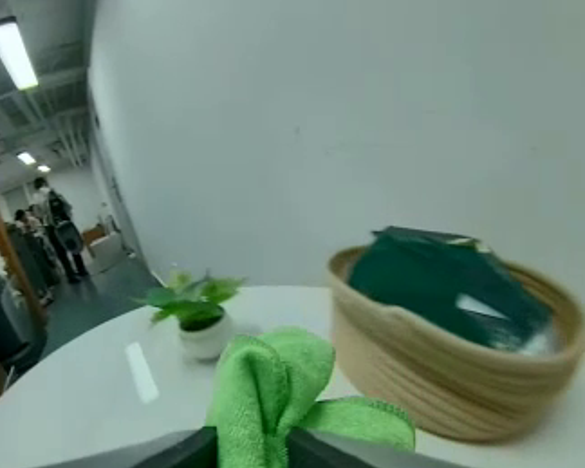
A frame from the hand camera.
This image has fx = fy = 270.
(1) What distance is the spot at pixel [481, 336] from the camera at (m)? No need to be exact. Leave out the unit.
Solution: 0.16
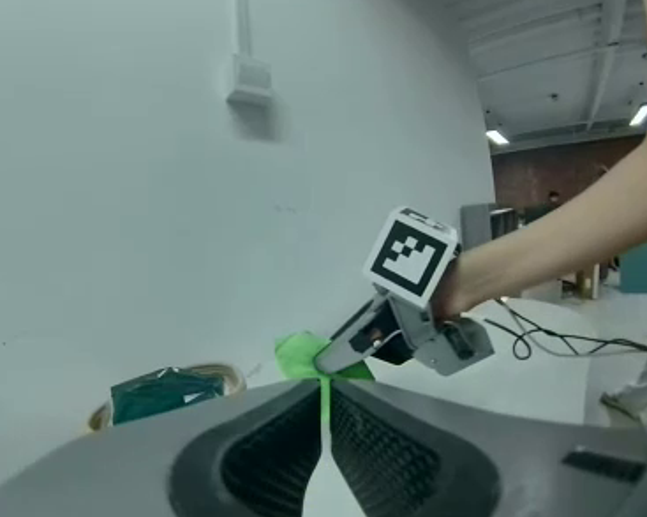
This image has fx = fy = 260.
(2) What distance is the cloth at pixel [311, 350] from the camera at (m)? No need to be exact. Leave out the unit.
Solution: 0.30
